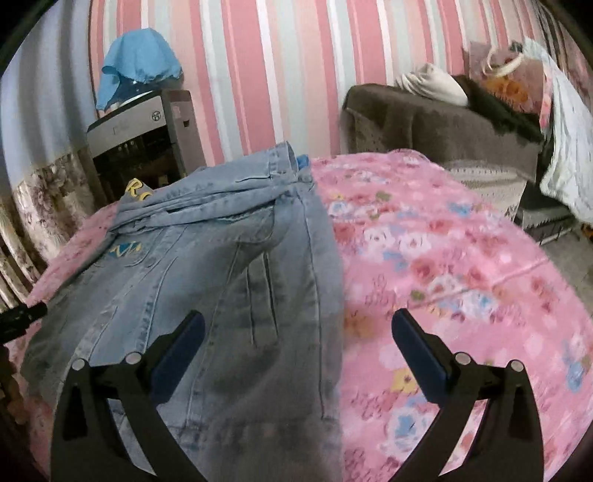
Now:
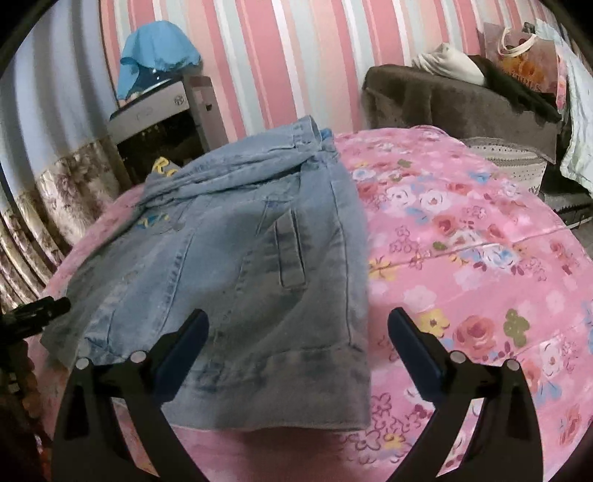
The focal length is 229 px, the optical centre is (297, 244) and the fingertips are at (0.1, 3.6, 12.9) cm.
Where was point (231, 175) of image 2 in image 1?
[203, 207]
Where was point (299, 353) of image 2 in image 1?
[274, 425]
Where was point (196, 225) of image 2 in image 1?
[168, 262]
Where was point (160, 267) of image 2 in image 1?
[132, 313]
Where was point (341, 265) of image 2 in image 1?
[314, 329]
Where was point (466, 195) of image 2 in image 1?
[447, 235]
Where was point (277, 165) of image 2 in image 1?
[250, 200]
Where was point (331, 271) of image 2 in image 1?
[304, 335]
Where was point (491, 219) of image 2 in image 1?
[472, 261]
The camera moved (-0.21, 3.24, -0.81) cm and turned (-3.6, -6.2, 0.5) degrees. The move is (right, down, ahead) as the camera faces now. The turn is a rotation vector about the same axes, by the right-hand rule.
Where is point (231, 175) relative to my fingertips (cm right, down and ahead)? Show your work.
Same point in image 1: (203, 207)
Lens distortion: too large to triangulate
Depth ≈ 32.5 cm
Right of the camera ≈ -10.0 cm
Down from the camera ≈ -10.4 cm
From the fingertips = (right, down, depth) - fingertips = (-10.0, -10.4, 32.5) - (0.1, 3.6, 12.9) = (-10.1, -14.0, 19.6) cm
Is that point where the fingertips would close? no
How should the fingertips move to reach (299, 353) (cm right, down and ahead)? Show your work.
Same point in image 1: (274, 425)
Lens distortion: too large to triangulate
Depth ≈ 11.0 cm
Right of the camera ≈ 0.1 cm
Down from the camera ≈ 5.7 cm
From the fingertips = (right, down, depth) - fingertips = (0.1, 5.7, 11.0) - (0.1, 3.6, 12.9) = (0.0, 2.1, -1.9) cm
Is that point where the fingertips would close? maybe
